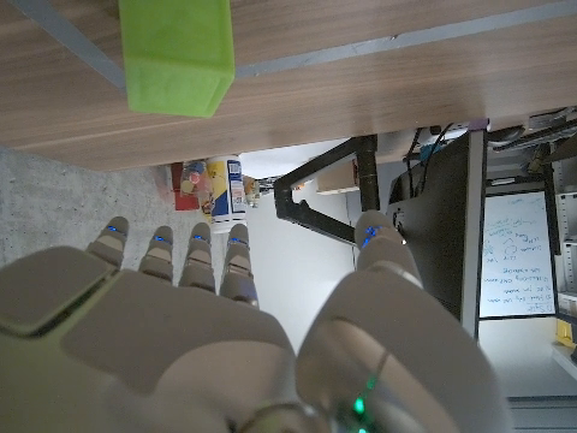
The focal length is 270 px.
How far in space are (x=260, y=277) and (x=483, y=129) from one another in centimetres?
187.9

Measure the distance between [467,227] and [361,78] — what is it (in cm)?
35.6

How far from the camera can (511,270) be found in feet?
6.342

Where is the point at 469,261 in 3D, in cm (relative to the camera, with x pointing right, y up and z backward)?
(30.8, -7.3, -50.7)

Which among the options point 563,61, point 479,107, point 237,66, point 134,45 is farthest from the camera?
point 479,107

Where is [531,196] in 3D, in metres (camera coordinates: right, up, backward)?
(1.535, 0.113, -1.936)

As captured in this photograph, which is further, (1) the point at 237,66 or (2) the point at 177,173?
(2) the point at 177,173

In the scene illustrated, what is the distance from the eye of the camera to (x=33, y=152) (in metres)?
0.334

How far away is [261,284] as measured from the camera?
219.5 cm

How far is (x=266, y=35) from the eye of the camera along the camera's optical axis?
0.199 m

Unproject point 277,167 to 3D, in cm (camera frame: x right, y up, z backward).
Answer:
(-5.1, 17.0, -101.7)

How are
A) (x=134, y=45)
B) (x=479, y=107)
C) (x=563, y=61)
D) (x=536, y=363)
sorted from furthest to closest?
1. (x=536, y=363)
2. (x=479, y=107)
3. (x=563, y=61)
4. (x=134, y=45)

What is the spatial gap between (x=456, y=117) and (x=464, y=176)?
111 millimetres

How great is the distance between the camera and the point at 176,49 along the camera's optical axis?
12.9cm

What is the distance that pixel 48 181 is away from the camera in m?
0.372

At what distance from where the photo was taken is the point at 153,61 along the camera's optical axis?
0.409ft

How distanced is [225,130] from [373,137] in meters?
0.300

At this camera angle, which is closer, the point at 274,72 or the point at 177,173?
the point at 274,72

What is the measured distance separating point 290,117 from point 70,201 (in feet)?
1.276

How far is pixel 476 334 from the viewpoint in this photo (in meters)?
0.502

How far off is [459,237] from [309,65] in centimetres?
42.8

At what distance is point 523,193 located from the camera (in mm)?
1936

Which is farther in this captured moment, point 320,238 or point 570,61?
point 320,238
